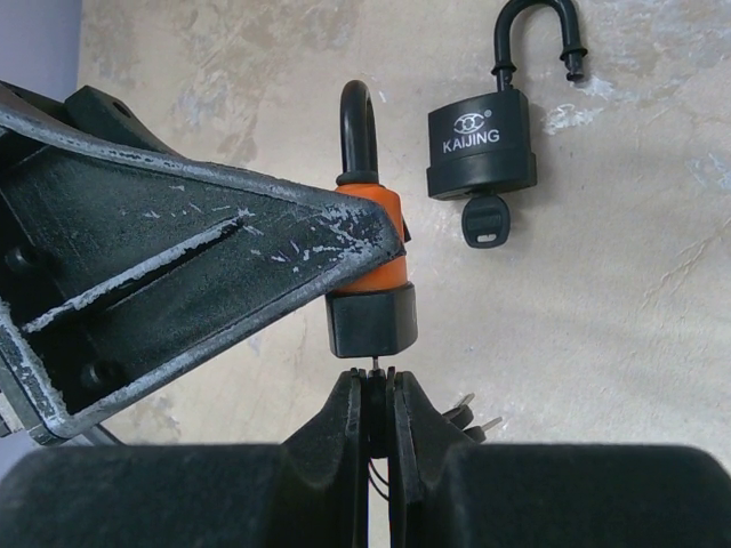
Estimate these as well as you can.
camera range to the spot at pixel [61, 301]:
11.6 centimetres
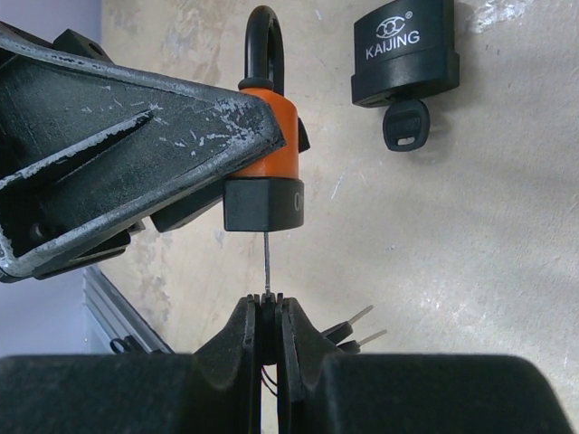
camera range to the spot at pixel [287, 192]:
11.5 centimetres
